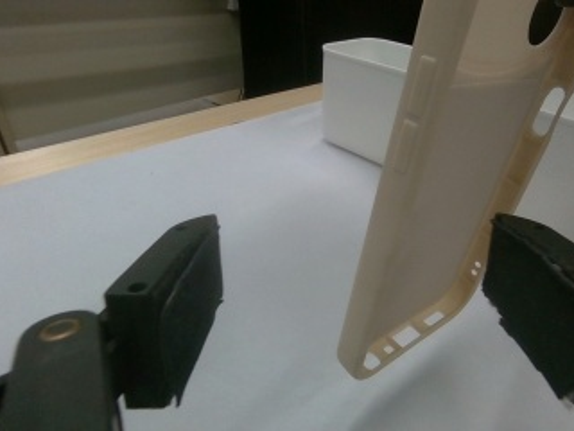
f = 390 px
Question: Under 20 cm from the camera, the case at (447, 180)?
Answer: yes

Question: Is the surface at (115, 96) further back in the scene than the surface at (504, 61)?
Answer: yes

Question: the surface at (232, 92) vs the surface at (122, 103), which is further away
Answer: the surface at (232, 92)

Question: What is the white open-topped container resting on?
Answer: a white tabletop

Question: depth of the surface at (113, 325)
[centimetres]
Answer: 6.8 cm

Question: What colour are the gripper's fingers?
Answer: black

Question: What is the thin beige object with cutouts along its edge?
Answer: It is a phone case.

